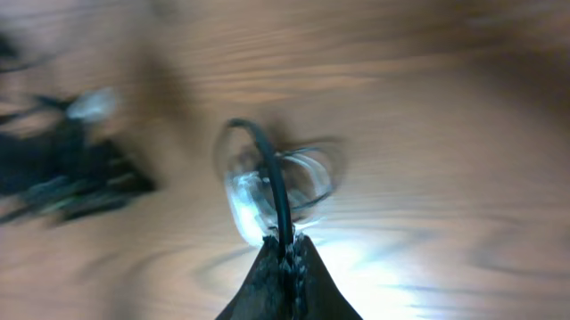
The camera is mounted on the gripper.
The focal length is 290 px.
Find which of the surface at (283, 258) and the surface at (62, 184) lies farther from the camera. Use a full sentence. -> Measured from the camera, the farther of the surface at (283, 258) and the surface at (62, 184) is the surface at (62, 184).
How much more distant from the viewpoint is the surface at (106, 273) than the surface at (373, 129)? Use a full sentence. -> The additional distance from the camera to the surface at (106, 273), beyond the surface at (373, 129), is 3 in.
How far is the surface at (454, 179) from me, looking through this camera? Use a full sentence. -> The picture puts the surface at (454, 179) at a depth of 13 in.
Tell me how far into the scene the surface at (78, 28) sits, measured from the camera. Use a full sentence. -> The surface at (78, 28) lies at roughly 18 in from the camera.
